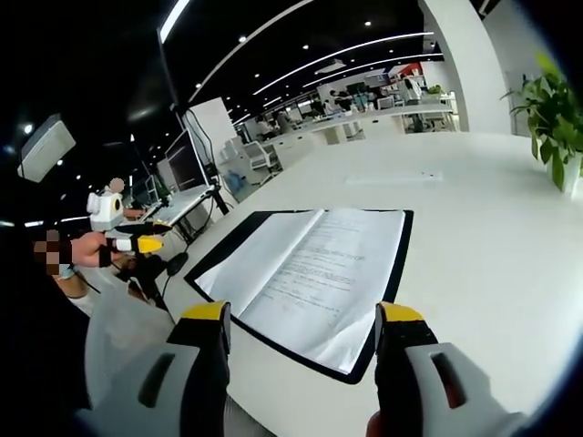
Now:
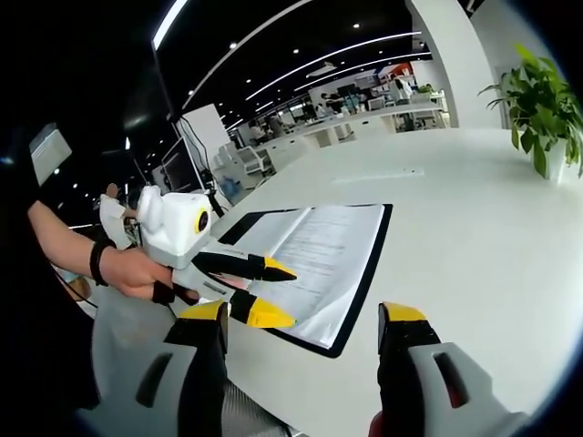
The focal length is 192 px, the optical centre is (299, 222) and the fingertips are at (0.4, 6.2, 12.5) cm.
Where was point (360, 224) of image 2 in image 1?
[380, 231]
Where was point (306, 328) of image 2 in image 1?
[324, 351]
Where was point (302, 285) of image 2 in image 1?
[318, 301]
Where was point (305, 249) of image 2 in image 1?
[319, 258]
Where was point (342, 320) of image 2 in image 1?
[362, 343]
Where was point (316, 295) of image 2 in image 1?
[334, 314]
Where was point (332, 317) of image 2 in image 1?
[352, 340]
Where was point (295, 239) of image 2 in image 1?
[308, 246]
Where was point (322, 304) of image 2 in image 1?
[341, 325]
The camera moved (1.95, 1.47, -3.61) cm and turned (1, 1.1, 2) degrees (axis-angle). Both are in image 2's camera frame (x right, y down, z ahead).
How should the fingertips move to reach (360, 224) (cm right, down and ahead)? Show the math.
In image 1: (380, 231)
Lens distortion: too large to triangulate
Estimated depth: about 35.5 cm
Right of the camera: about 11.7 cm
Down from the camera: about 0.3 cm
From the fingertips = (right, down, depth) - fingertips = (11.7, 0.3, 35.5) - (0.4, 6.2, 12.5) = (11.3, -5.9, 23.0) cm
Between the fingers? no
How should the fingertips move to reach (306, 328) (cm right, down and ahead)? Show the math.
In image 1: (324, 351)
Lens distortion: too large to triangulate
Estimated depth: about 21.1 cm
Right of the camera: about 0.9 cm
Down from the camera: about 13.0 cm
From the fingertips = (right, down, depth) - fingertips = (0.9, 13.0, 21.1) - (0.4, 6.2, 12.5) = (0.5, 6.8, 8.6) cm
Between the fingers? no
